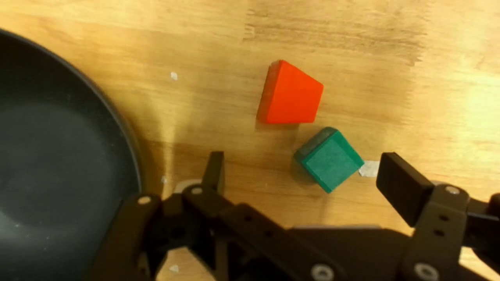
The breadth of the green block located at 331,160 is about 3.5 centimetres.
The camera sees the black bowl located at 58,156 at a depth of 20.9 centimetres.
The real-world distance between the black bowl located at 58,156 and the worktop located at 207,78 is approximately 12.2 centimetres.
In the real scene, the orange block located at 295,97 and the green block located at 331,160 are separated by 5.4 centimetres, point to point.
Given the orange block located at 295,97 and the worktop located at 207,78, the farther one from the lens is the worktop.
